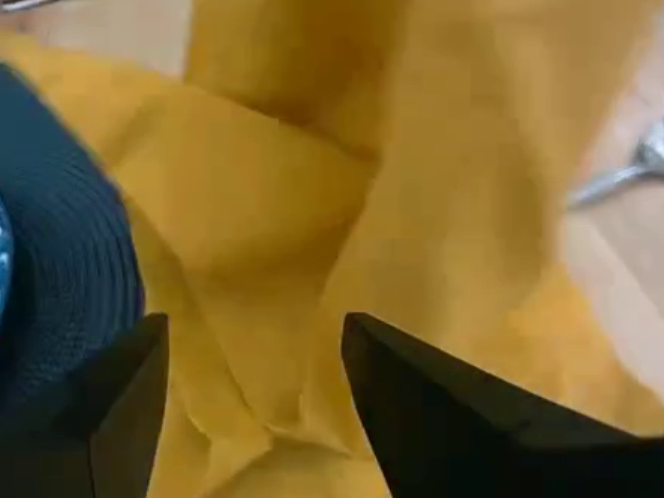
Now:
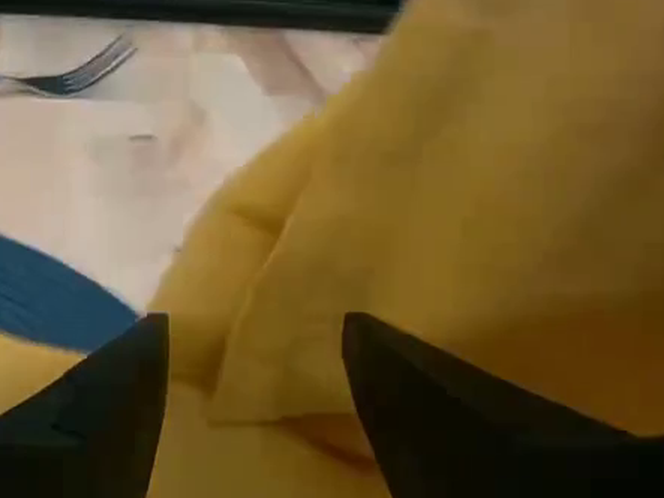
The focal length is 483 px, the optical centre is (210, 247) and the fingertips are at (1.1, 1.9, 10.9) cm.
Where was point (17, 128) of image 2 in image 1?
[141, 10]
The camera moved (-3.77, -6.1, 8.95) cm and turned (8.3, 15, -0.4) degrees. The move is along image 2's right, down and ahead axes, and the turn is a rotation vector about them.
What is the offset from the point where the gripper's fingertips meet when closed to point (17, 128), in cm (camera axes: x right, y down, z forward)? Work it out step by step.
Match in image 1: (141, 10)
Lens distortion: small
Corrected for the turn = (141, 10) rotated by (-8.3, -15, 0.4) degrees = (14, 77)
Disparity in y = 77 - 128 = -51 px
Pixels from centre = 77 - 247 = -170 px
Depth = (focal length * move down - pixels from centre * move ahead) / disparity = (483 * (-6.1) - (-170) * 8.95) / (-51) = (-2946.3 - (-1521.5)) / (-51) = -1424.8 / (-51) = 27.9 cm
Right of the camera: about -11.3 cm
Down from the camera: about -7.0 cm
From the fingertips = (right, down, depth) - fingertips = (-11.3, -7.0, 27.9) - (1.1, 1.9, 10.9) = (-12.4, -8.9, 17.0) cm
Between the fingers? no
